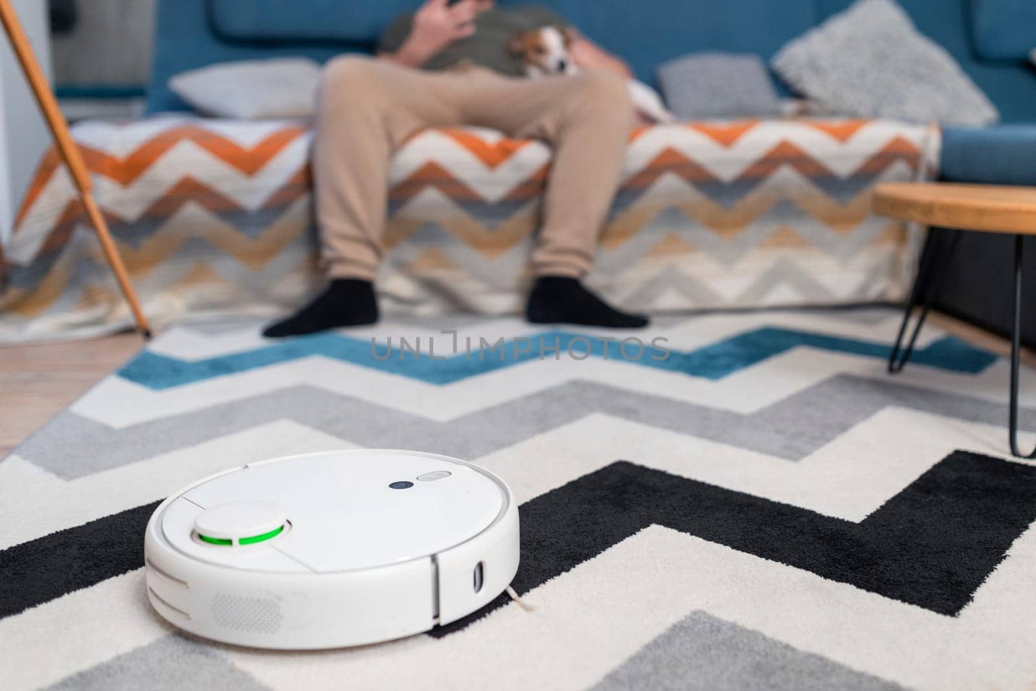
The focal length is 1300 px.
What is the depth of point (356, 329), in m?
2.419
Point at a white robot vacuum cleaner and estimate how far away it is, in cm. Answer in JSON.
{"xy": [331, 549], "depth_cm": 139.6}
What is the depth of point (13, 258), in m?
2.438
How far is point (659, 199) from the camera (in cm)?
255.3
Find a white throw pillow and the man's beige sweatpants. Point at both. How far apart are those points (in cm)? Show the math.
White throw pillow: at (252, 88), depth ~ 268.4 cm
Man's beige sweatpants: at (463, 100), depth ~ 254.8 cm
Difference across the image ~ 44.6 cm
Depth difference = 268.4 - 254.8 = 13.6 cm
Straight-line distance = sqrt(difference across the image**2 + depth difference**2) = sqrt(44.6**2 + 13.6**2) = 46.6 cm
